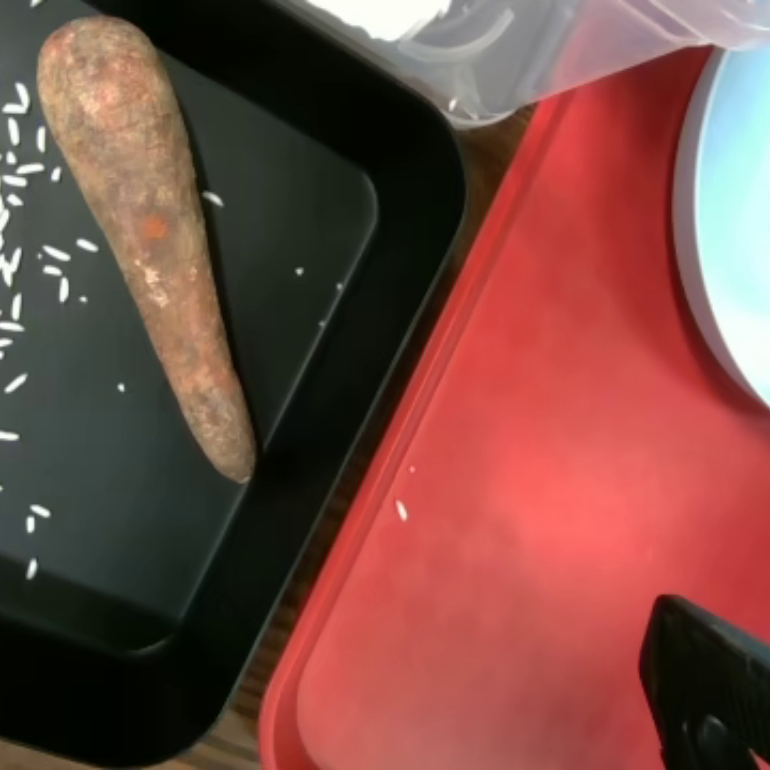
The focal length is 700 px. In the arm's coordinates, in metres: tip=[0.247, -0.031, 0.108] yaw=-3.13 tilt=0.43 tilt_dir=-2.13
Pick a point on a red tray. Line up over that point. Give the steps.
Red tray: at (589, 484)
Where the gripper would land: (217, 468)
Gap right in the image ≈ 0.132 m
Gap up in the image ≈ -0.015 m
Image right, in the arm's axes = (cos(yaw), sin(yaw)) = (cos(-3.13), sin(-3.13)) = (-1.000, -0.012)
Image up, in the arm's axes = (-sin(yaw), cos(yaw)) = (0.012, -1.000)
Move = gap right * image right + gap up * image up = 0.132 * (-1.000, -0.012) + (-0.015) * (0.012, -1.000) = (-0.132, 0.013) m
Goal = tip + move = (0.247, -0.031) + (-0.132, 0.013) = (0.115, -0.018) m
Length of the move = sqrt((-0.132)^2 + 0.013^2) = 0.133 m
Lined up already (within 0.02 m)? 0.133 >= 0.02, so no
